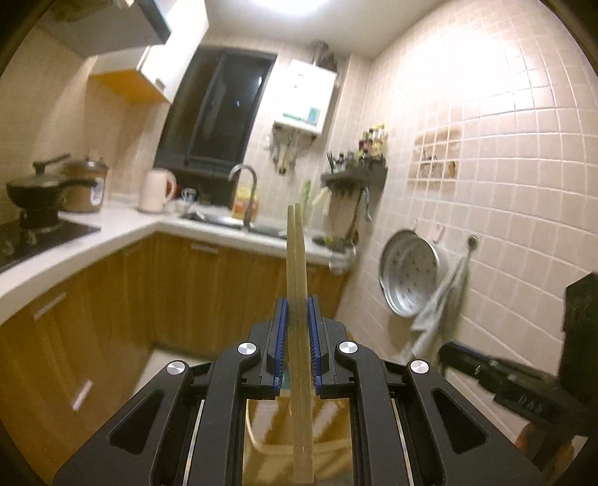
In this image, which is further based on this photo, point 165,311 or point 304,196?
point 304,196

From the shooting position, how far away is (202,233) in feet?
3.421

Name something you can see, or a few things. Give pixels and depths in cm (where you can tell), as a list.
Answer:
- kettle [155, 190]: 105.0 cm
- yellow slotted utensil basket [329, 422]
- white counter [93, 239]
- sink tap [254, 187]: 142.6 cm
- metal colander [409, 276]: 76.5 cm
- pot [40, 186]

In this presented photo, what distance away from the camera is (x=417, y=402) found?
53mm

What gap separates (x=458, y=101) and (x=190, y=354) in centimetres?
186.3

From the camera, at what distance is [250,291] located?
1167 millimetres

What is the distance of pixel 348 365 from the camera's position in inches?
2.91

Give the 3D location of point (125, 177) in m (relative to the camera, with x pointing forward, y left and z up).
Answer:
(1.157, 1.160, 0.473)

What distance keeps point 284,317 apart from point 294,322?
1.3 centimetres

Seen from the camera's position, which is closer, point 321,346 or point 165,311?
point 321,346

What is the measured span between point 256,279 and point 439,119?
3.695 ft

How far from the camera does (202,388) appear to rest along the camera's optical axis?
0.063 m

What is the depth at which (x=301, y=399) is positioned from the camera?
97 millimetres

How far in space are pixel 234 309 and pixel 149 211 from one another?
72.2 centimetres

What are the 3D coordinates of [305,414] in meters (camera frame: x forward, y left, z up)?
(0.094, -0.003, -0.084)

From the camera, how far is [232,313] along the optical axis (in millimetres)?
1182

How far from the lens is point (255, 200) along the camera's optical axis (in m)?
1.586
